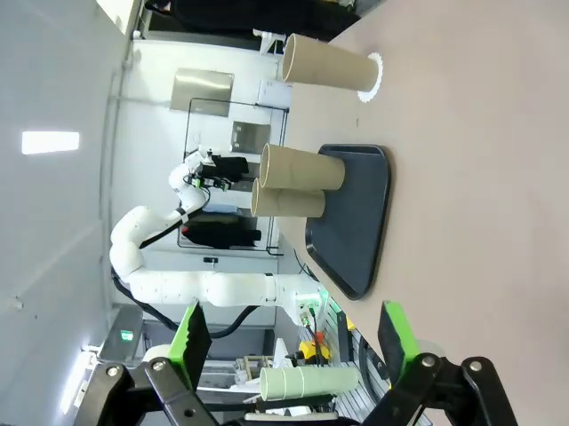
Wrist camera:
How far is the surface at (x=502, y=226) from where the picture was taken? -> Approx. 263mm.
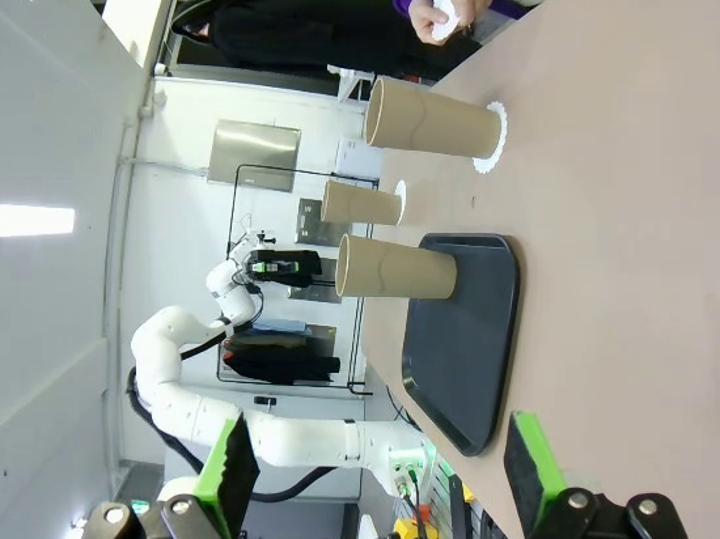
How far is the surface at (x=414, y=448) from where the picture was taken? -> Approx. 1012mm.
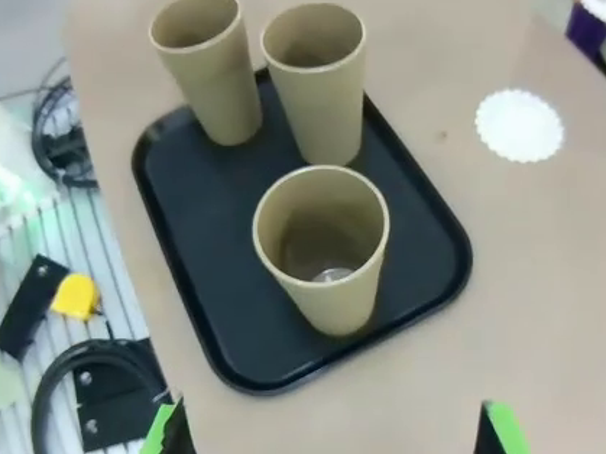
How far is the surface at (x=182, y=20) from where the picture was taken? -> Approx. 471mm.
